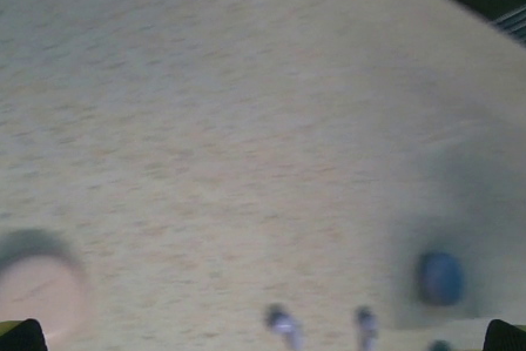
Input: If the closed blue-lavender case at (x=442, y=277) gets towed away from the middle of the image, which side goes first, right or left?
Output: Right.
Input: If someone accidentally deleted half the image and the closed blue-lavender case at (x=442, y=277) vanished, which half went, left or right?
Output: Right.
